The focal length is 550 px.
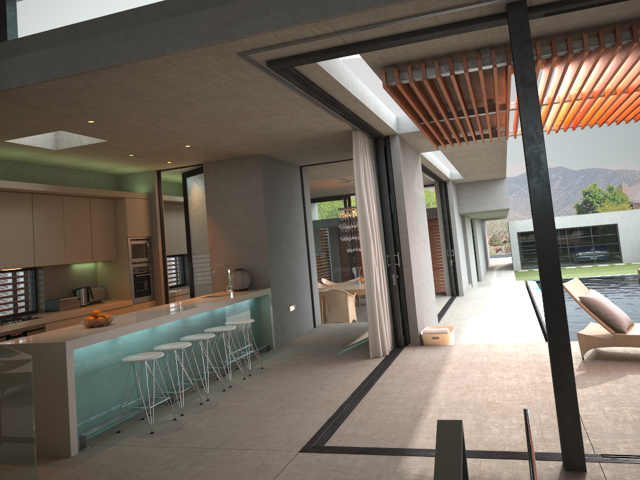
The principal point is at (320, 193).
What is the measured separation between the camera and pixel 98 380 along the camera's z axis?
4.97 metres

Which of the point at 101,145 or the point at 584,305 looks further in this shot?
the point at 101,145

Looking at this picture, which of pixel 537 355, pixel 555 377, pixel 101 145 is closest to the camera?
pixel 555 377

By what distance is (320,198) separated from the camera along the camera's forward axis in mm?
17687

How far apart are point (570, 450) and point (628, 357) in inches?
125

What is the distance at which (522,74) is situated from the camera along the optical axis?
355cm

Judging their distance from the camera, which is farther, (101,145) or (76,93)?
(101,145)

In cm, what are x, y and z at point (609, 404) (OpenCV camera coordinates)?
(238, 173, 454)

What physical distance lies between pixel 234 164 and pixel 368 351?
3.48 metres

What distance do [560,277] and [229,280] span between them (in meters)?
5.12

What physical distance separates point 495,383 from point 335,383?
5.41 feet

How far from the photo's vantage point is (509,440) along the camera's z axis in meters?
3.96

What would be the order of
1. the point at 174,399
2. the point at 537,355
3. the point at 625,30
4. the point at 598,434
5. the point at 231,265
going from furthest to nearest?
the point at 231,265
the point at 537,355
the point at 174,399
the point at 625,30
the point at 598,434

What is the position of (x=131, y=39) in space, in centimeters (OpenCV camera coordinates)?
(-138, -114, 406)

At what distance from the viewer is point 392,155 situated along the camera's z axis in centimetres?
787

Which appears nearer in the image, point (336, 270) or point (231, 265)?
point (231, 265)

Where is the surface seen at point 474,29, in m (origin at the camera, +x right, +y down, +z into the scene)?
(1.09, -1.16, 3.91)

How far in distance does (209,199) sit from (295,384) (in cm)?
369

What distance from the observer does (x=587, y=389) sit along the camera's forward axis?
499 cm

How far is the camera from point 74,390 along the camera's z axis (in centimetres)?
447

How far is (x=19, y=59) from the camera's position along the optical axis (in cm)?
439

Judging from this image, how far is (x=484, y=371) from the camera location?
5.93 meters

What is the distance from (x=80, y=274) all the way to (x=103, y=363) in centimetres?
365
